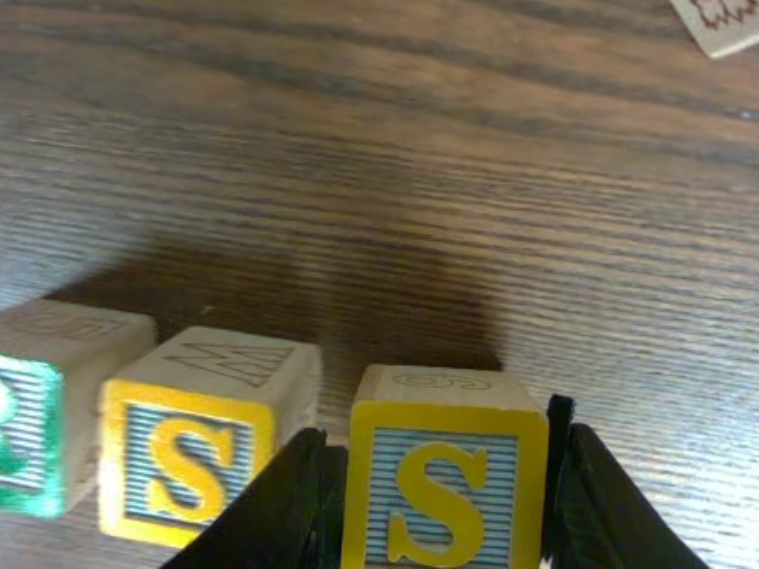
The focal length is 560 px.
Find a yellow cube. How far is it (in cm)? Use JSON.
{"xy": [451, 425], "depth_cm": 8.2}
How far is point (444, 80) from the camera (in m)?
0.11
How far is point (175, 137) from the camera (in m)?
0.12
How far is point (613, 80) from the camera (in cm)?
10.6
